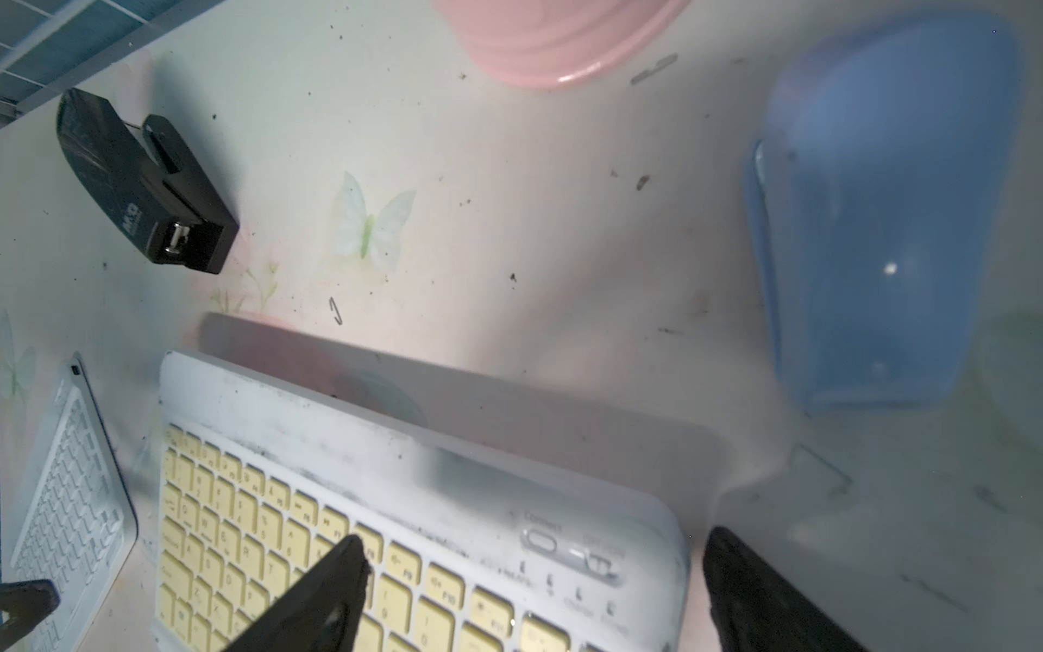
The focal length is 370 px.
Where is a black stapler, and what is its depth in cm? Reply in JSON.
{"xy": [146, 182], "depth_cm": 16.9}
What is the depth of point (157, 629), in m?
0.196
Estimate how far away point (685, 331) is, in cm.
10.0
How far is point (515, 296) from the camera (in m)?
0.122
